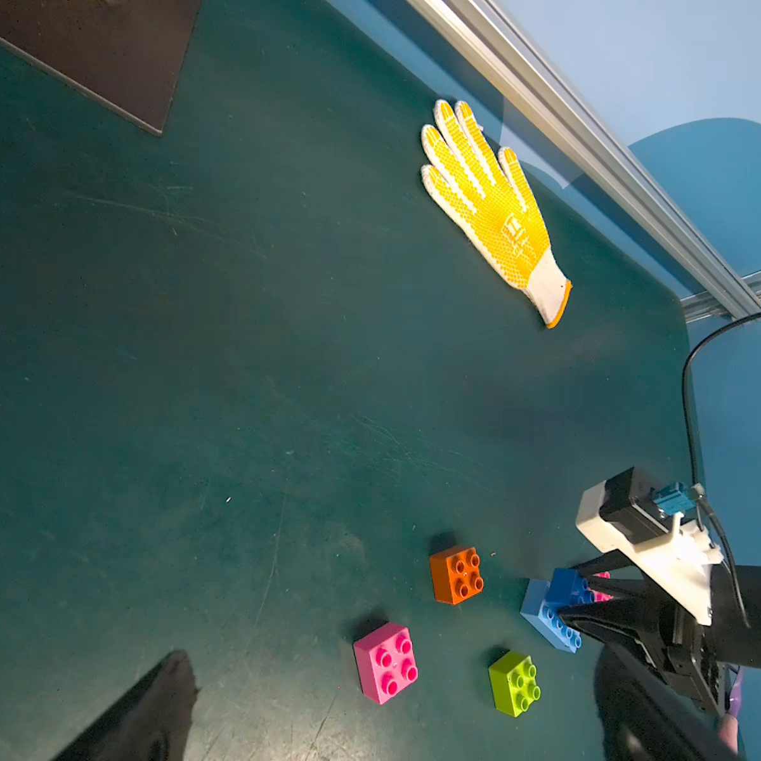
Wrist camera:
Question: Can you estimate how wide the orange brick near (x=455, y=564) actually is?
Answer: 3.6 cm

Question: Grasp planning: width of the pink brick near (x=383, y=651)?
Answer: 3.5 cm

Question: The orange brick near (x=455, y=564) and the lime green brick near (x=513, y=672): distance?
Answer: 10.6 cm

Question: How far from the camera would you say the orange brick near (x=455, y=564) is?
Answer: 30.2 cm

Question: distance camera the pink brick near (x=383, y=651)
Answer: 25.5 cm

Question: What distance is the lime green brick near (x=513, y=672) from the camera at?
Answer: 33.0 cm

